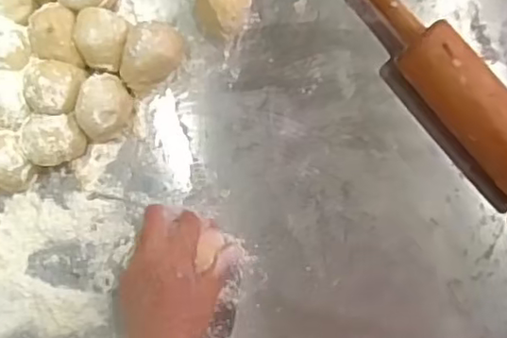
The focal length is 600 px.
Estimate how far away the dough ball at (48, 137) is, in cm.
56.7
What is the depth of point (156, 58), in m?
0.524
